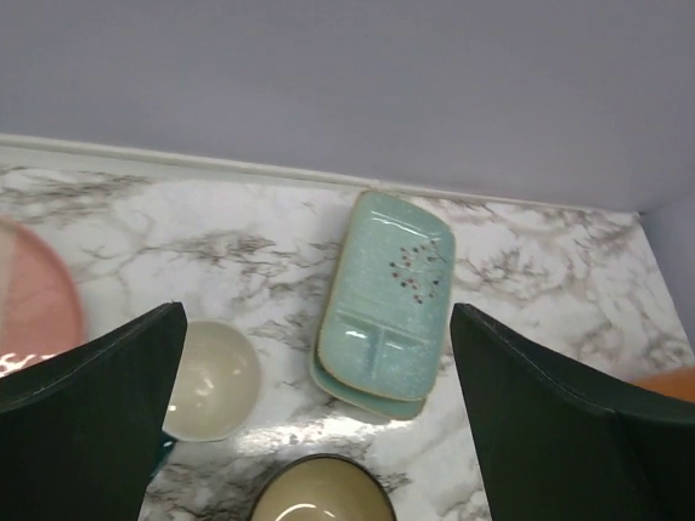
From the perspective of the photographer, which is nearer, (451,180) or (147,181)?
(147,181)

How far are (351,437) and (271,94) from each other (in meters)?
0.336

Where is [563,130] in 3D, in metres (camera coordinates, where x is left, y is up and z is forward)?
(-0.252, 0.152, 0.558)

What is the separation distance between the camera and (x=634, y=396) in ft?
0.257

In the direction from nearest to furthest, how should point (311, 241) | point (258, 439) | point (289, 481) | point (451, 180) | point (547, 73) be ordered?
point (289, 481), point (258, 439), point (547, 73), point (311, 241), point (451, 180)

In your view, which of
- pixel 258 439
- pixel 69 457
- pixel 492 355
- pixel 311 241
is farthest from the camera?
pixel 311 241

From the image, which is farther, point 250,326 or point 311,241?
point 311,241

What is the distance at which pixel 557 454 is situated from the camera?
80mm

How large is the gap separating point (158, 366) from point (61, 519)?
0.048 metres

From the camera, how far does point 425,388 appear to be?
0.482m

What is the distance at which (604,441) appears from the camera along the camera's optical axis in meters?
0.066

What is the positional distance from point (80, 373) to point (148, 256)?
0.380 meters

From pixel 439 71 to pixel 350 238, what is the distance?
7.22 inches

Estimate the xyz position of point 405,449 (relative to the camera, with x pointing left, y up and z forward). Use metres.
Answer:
(-0.058, -0.192, 0.485)

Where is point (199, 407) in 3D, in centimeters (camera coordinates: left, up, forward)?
(9.9, -9.8, 31.7)

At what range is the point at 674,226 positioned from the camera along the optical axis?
0.827 meters

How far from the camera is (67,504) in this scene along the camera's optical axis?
3.39 inches

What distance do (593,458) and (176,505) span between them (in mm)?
396

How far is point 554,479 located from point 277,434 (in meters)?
0.388

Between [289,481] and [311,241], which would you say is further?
[311,241]

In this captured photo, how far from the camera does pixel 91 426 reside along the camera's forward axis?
0.310ft

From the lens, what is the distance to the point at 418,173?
60.9 centimetres

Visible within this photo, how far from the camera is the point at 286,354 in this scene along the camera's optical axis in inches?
18.41
